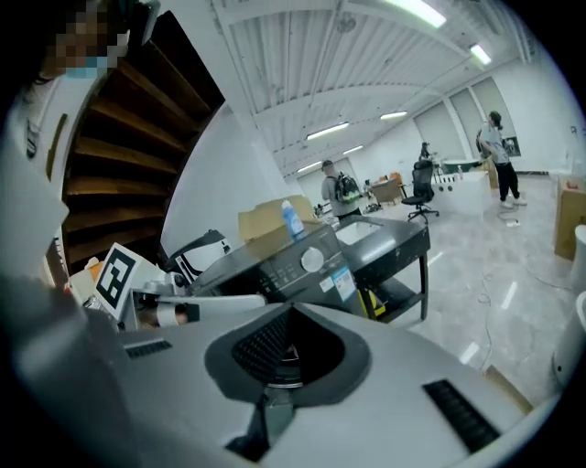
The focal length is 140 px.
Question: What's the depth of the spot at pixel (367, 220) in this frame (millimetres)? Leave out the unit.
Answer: 1096

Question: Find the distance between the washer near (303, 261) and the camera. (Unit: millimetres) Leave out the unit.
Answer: 351

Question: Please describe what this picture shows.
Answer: The picture shows a spacious white room with a shiny floor, seen through a fisheye lens, with a grey appliance bearing a round knob near a black table, a dark wooden staircase on the left, and several people standing about.

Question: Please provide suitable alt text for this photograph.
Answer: A wide-angle view from a gripper shows a bright room with a wooden staircase, a grey appliance with a dial, and people in the background.

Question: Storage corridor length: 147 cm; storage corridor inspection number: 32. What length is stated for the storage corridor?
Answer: The stated length of the storage corridor is 147 cm.

